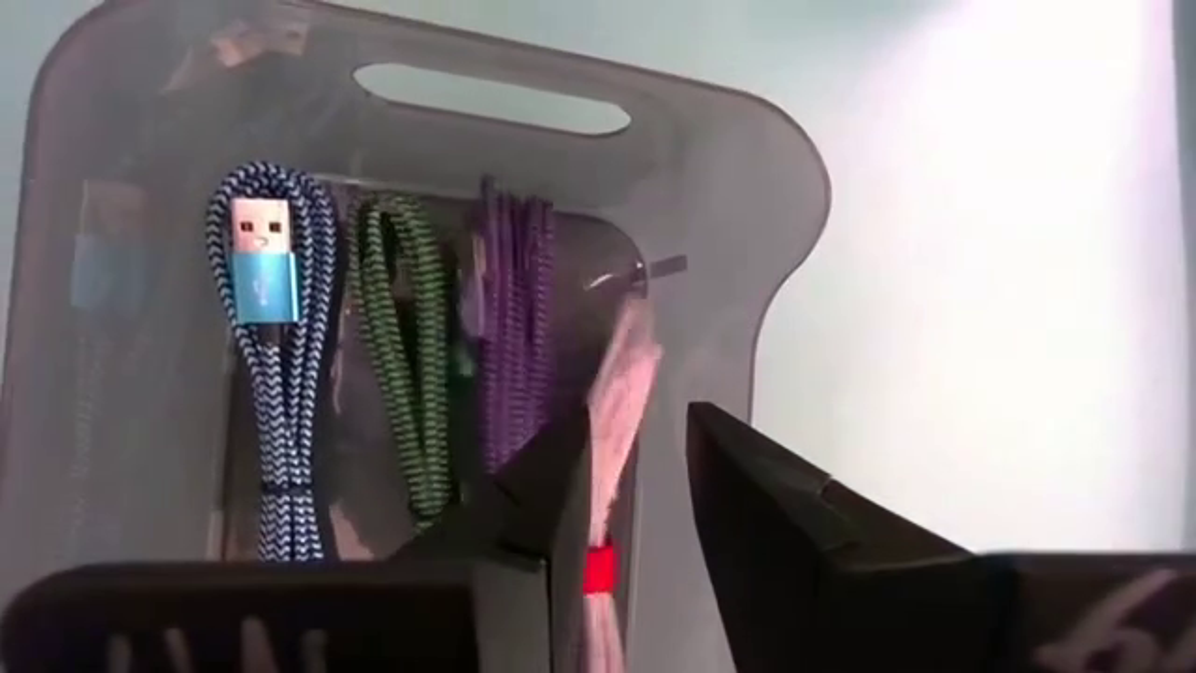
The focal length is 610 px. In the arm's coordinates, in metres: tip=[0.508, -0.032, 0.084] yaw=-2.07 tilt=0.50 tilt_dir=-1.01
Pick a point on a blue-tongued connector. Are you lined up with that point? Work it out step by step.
Blue-tongued connector: at (264, 270)
Spot straight below the gripper: (561, 411)
Gap right in the image ≈ -0.079 m
Gap up in the image ≈ 0.036 m
Image right, in the arm's axes = (cos(yaw), sin(yaw)) = (cos(-2.07), sin(-2.07)) = (-0.479, -0.878)
Image up, in the arm's axes = (-sin(yaw), cos(yaw)) = (0.878, -0.479)
Move = gap right × image right + gap up × image up = -0.079 × (-0.479, -0.878) + 0.036 × (0.878, -0.479) = (0.069, 0.052) m
Target = tip + move = (0.508, -0.032) + (0.069, 0.052) = (0.577, 0.020) m
Distance to move = √(0.069² + 0.052²) = 0.086 m
Lined up (within 0.02 m)? 0.086 ≥ 0.02, so no
